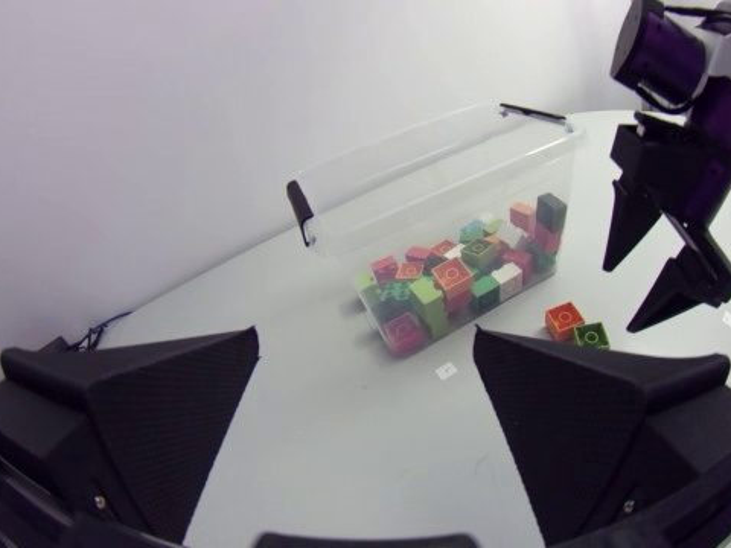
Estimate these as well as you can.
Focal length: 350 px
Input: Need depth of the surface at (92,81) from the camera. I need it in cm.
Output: 39.4 cm
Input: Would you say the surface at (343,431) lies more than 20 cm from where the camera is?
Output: yes
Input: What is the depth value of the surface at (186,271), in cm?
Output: 65.5 cm
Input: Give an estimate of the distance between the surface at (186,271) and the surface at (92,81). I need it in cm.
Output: 43.5 cm
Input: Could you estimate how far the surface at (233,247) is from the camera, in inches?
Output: 26.5 in
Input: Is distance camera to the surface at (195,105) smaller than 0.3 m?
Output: no
